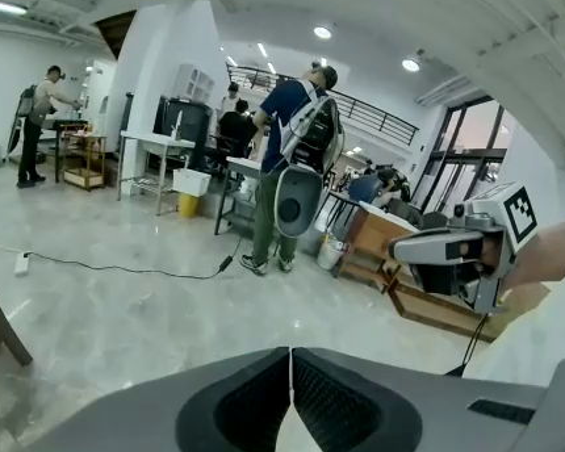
Question: What depth does the camera see the spot at x=294, y=344 at?
[A] 2.1 meters
[B] 1.0 meters
Answer: B

Question: Distance of the spot at x=465, y=192 from the lens?
[A] 3.7 meters
[B] 0.9 meters
[C] 1.9 meters
Answer: A

Question: Using depth, how far is the spot at x=151, y=163 from the spot at x=465, y=192?
[A] 34.7 meters
[B] 19.5 meters
[C] 11.0 meters
[D] 6.2 meters
Answer: D

Question: From the camera's viewpoint, is the spot at x=383, y=88 closer in than the spot at x=187, y=192?
[A] Yes
[B] No
Answer: B

Question: Is the spot at x=168, y=289 nearer than 2.3 meters to the camera or not?
[A] No
[B] Yes
Answer: B

